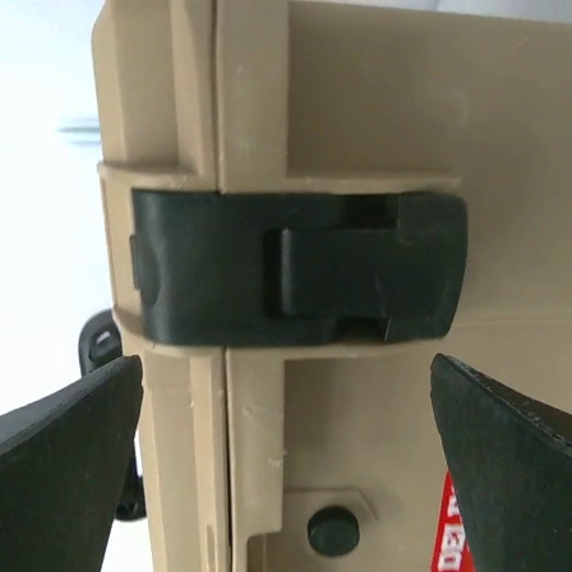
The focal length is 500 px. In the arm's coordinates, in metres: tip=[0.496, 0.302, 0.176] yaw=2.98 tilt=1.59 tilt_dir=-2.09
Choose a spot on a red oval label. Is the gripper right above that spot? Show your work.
Red oval label: at (452, 564)
Where the gripper would land: (285, 366)
Error right in the picture ~ -0.105 m, after correcting for the viewing angle (in raw pixels, the point is right of the landing spot)
Error up in the picture ~ 0.005 m, after correcting for the viewing angle (in raw pixels, the point is below the landing spot)
Picture right, in the arm's axes = (cos(yaw), sin(yaw)) = (cos(2.98), sin(2.98)) = (-0.987, 0.161)
Picture up, in the arm's axes = (-sin(yaw), cos(yaw)) = (-0.161, -0.987)
Move = error right * picture right + error up * picture up = -0.105 * (-0.987, 0.161) + 0.005 * (-0.161, -0.987) = (0.103, -0.022) m
Goal = tip + move = (0.496, 0.302) + (0.103, -0.022) = (0.599, 0.280) m
Distance to move = sqrt(0.103**2 + (-0.022)**2) = 0.105 m
Lined up (within 0.02 m)? 0.105 >= 0.02, so no
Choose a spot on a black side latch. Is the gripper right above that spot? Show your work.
Black side latch: at (236, 268)
Where the gripper would land: (285, 366)
Error right in the picture ~ 0.027 m, after correcting for the viewing angle (in raw pixels, the point is left of the landing spot)
Error up in the picture ~ 0.010 m
Picture right, in the arm's axes = (cos(yaw), sin(yaw)) = (cos(2.98), sin(2.98)) = (-0.987, 0.161)
Picture up, in the arm's axes = (-sin(yaw), cos(yaw)) = (-0.161, -0.987)
Move = error right * picture right + error up * picture up = 0.027 * (-0.987, 0.161) + 0.010 * (-0.161, -0.987) = (-0.028, -0.006) m
Goal = tip + move = (0.496, 0.302) + (-0.028, -0.006) = (0.468, 0.296) m
Distance to move = sqrt((-0.028)**2 + (-0.006)**2) = 0.029 m
Lined up (within 0.02 m)? 0.029 >= 0.02, so no
